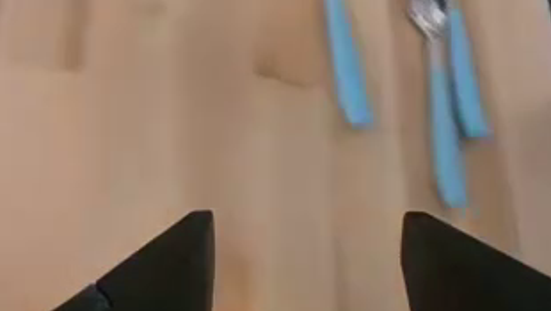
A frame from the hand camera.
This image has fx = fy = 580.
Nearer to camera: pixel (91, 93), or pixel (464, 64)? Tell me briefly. Pixel (91, 93) is the nearer one.
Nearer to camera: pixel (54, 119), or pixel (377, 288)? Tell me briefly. Pixel (54, 119) is the nearer one.
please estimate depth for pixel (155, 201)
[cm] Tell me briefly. Maybe 27 cm.
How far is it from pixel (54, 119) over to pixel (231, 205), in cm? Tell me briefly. Estimated: 9 cm.
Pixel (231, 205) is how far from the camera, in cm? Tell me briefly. I'd say 28 cm.
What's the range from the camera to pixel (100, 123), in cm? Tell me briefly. Maybe 27 cm.
